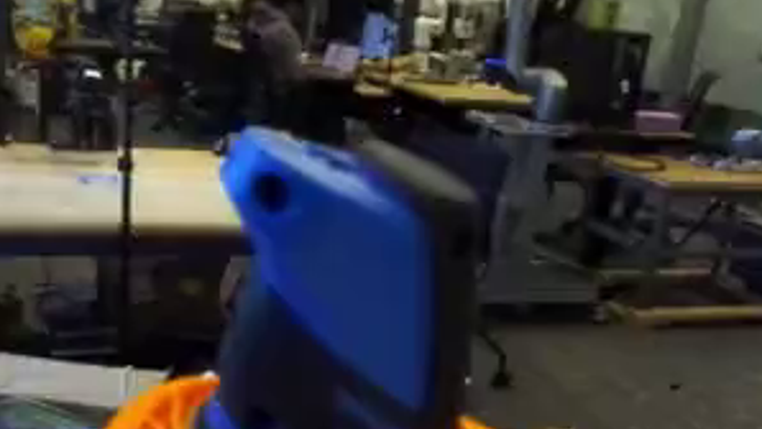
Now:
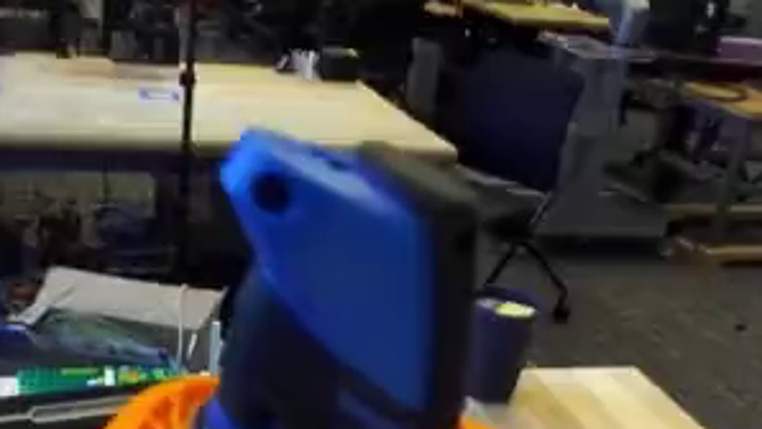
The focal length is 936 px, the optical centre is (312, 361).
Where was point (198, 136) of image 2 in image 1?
[137, 219]
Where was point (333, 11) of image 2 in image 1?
[267, 94]
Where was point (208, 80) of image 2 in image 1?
[146, 164]
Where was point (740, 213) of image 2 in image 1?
[667, 276]
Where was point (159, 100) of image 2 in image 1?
[98, 185]
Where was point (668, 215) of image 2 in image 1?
[599, 280]
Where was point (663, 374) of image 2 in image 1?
out of view
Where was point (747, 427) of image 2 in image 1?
out of view
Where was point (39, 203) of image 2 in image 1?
out of view
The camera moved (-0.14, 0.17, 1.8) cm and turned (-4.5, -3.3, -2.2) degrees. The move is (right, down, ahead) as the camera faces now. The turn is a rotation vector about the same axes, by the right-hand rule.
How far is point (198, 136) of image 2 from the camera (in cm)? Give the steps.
In image 1: (137, 219)
Lens distortion: small
With the camera's turn undone = (137, 219) rotated by (4.5, 3.3, 2.2) degrees = (197, 139)
Shift in y = 139 - 136 = 3 px, too small to triangulate
Depth by eye: about 224.3 cm
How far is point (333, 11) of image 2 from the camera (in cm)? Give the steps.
In image 1: (267, 94)
Lens distortion: small
With the camera's turn undone = (267, 94) rotated by (4.5, 3.3, 2.2) degrees = (332, 12)
Shift in x = 332 - 333 = -1 px, too small to triangulate
Depth by eye: about 549.2 cm
